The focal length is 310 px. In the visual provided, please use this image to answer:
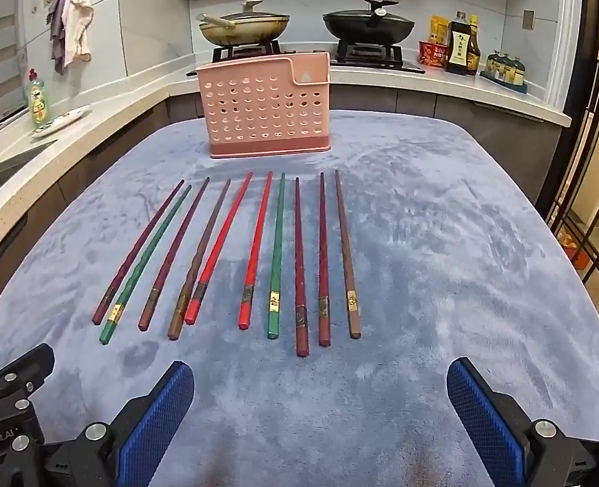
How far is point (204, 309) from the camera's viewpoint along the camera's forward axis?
9.29 inches

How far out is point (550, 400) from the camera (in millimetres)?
148

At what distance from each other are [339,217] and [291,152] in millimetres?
179

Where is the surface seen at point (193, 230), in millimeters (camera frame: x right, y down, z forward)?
(-112, -15, 319)

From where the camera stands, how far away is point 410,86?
77.2 centimetres

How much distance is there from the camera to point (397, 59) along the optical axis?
918mm

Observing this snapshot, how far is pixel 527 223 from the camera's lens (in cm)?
30.6

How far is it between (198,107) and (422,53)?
903mm

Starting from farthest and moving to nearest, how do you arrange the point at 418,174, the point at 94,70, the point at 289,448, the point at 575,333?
the point at 94,70
the point at 418,174
the point at 575,333
the point at 289,448

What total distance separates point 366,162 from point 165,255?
28.4cm

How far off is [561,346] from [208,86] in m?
0.51

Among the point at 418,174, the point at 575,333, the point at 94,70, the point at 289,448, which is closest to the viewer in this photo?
the point at 289,448

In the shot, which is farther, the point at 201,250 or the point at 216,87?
the point at 216,87

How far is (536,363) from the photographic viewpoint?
0.17 m

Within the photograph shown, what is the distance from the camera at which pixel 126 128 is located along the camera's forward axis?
0.64 meters

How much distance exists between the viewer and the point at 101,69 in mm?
752

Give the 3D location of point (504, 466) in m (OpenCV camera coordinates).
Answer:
(0.053, 0.057, 0.053)

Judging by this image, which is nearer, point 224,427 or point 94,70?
point 224,427

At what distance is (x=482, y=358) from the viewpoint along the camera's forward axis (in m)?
0.18

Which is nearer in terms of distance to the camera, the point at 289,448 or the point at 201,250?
the point at 289,448

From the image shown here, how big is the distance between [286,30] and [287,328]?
4.540 feet

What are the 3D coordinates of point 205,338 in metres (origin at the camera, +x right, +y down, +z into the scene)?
(-0.070, 0.068, 0.214)

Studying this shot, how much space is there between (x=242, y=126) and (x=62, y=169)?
0.35m
